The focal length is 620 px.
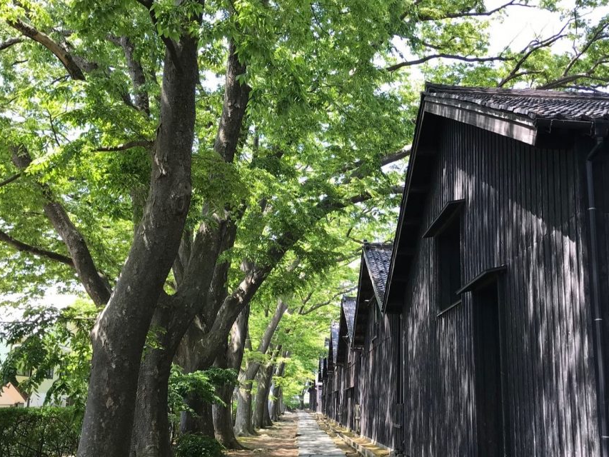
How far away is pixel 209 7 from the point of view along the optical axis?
13157 millimetres

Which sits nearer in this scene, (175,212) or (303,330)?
(175,212)

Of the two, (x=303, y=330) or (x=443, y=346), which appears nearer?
(x=443, y=346)

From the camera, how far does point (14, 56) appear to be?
1668cm

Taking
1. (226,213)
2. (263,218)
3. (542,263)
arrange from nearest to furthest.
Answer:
1. (542,263)
2. (226,213)
3. (263,218)

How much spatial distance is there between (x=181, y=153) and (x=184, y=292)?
310cm

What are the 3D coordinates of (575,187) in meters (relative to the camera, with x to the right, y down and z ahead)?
(2.48, -0.38, 5.64)

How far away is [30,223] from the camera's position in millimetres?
16473

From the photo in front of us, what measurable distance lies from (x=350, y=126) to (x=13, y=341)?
34.2 feet

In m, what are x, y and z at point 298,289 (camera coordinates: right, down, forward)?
(-0.18, 1.94, 19.58)

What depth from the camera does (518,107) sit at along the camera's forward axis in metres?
6.08

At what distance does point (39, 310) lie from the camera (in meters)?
9.10

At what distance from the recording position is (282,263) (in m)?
20.1

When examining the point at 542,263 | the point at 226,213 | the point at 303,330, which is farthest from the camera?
the point at 303,330

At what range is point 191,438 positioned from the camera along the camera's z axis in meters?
15.7

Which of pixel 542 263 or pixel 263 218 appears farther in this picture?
pixel 263 218

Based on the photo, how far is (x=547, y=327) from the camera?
6221 millimetres

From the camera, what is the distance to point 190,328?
54.5 feet

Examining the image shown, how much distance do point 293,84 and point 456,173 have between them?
9.85 ft

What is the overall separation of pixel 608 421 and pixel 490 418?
3.65 meters

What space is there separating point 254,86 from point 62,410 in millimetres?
10127

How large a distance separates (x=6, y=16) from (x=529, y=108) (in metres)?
8.07

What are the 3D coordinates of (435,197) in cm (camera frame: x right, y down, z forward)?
(248, -59, 1164)
